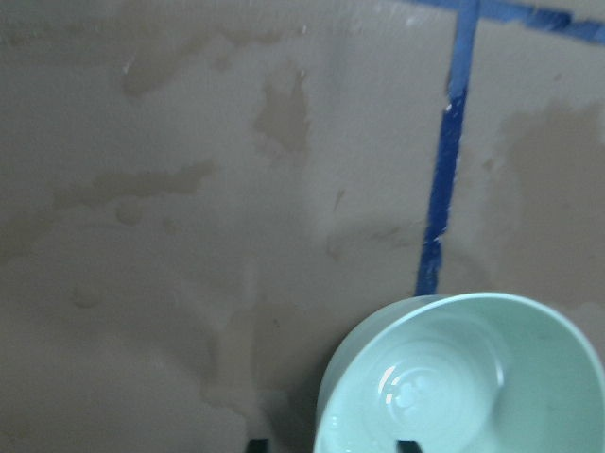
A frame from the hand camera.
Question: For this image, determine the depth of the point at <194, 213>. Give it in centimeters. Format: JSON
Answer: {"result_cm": 17.7}

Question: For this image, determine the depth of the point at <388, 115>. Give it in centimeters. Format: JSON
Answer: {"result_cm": 18.6}

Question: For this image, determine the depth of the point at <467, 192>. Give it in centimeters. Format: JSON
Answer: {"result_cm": 19.6}

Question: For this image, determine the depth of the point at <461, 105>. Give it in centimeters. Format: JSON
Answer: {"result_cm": 19.1}

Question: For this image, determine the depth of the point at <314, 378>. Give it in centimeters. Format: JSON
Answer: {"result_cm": 19.3}

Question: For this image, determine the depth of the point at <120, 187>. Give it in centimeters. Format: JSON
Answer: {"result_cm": 17.1}

